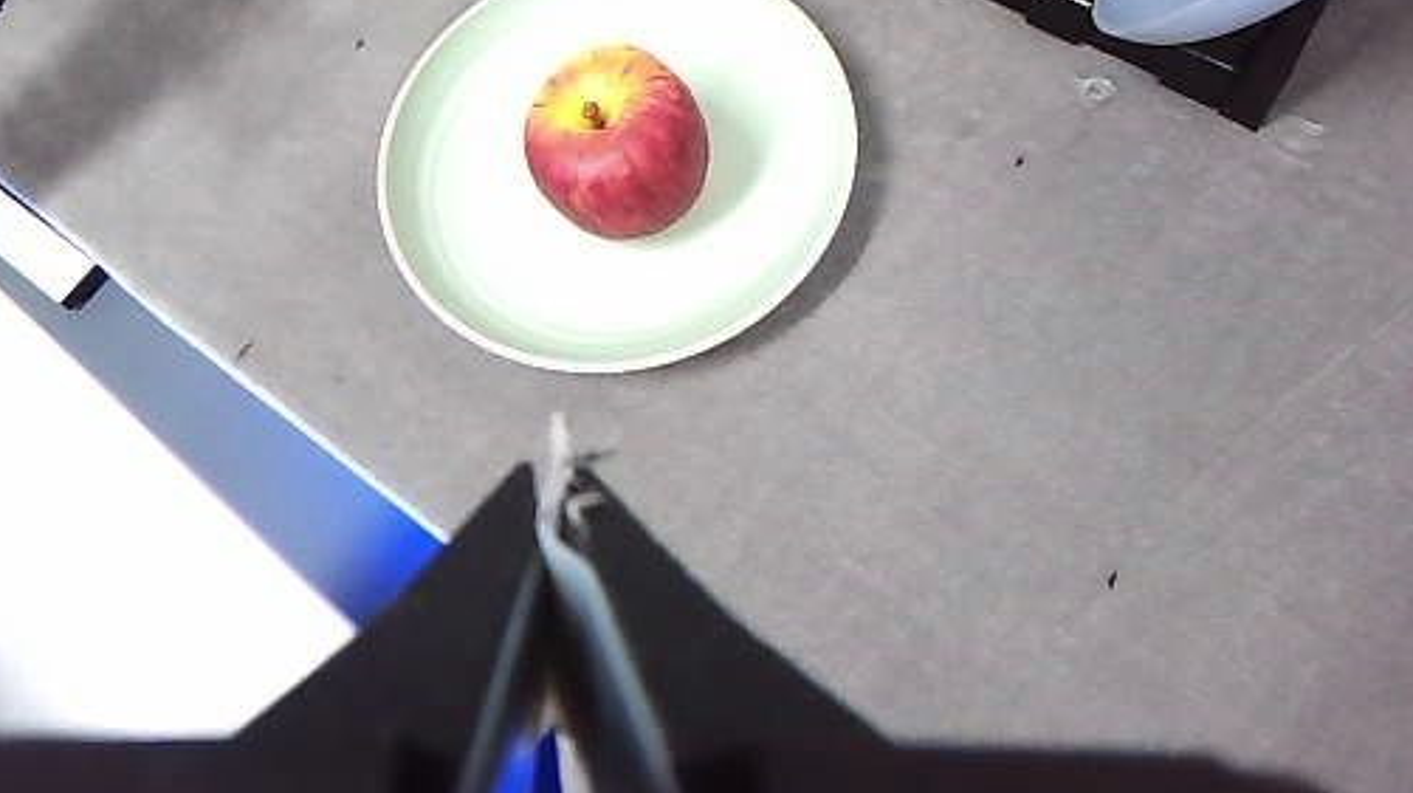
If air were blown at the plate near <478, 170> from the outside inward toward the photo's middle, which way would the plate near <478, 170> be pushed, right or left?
right
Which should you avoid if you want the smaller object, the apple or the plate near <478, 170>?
the plate
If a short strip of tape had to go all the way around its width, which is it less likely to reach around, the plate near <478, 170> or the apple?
the plate
